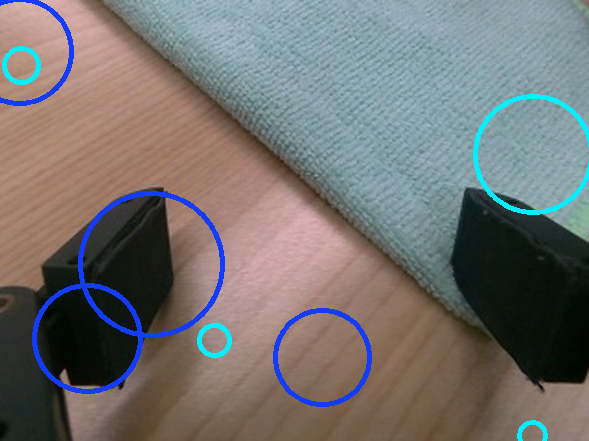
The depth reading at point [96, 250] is 2.5 inches.
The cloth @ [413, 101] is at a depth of 4.5 inches.
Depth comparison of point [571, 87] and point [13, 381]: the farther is point [571, 87].
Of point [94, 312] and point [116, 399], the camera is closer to point [94, 312].
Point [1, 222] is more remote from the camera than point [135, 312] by 1.3 inches.
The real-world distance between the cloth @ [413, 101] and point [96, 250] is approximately 3.6 inches.
